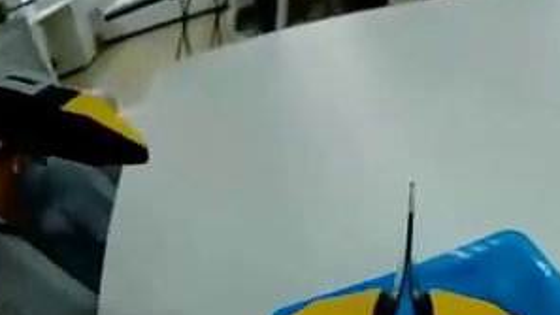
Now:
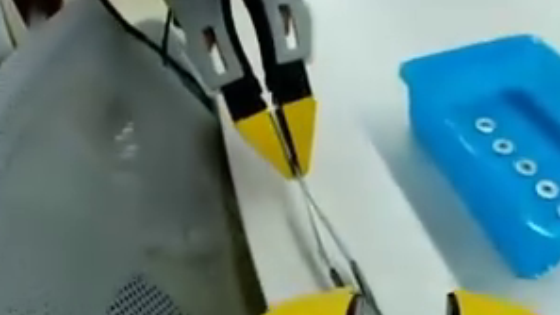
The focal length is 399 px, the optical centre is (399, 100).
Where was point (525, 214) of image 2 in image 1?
out of view
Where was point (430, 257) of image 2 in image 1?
out of view
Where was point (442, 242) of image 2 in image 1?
out of view
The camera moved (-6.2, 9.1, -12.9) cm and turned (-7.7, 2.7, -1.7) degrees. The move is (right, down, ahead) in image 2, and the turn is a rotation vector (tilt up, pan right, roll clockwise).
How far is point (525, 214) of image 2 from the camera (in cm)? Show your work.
Match in image 1: out of view, so can't triangulate
Depth by eye: about 17.6 cm
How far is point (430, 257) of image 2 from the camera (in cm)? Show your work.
Match in image 1: out of view, so can't triangulate
Depth by eye: about 21.6 cm
